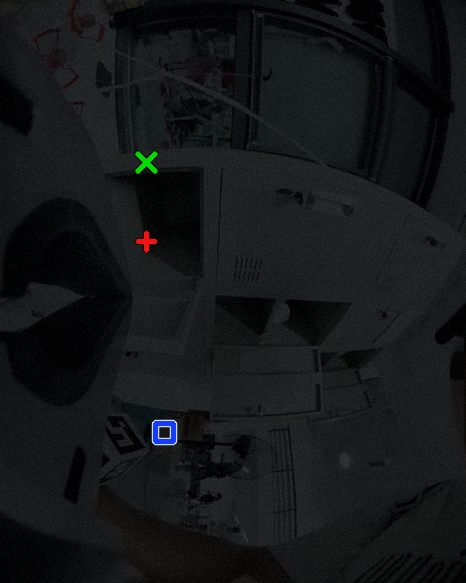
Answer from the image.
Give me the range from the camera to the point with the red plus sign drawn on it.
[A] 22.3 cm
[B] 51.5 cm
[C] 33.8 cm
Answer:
[B] 51.5 cm
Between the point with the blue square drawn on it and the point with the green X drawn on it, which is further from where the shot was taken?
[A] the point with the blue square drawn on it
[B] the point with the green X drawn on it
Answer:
[A] the point with the blue square drawn on it
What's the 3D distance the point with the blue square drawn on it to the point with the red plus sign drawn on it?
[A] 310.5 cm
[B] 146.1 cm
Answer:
[A] 310.5 cm
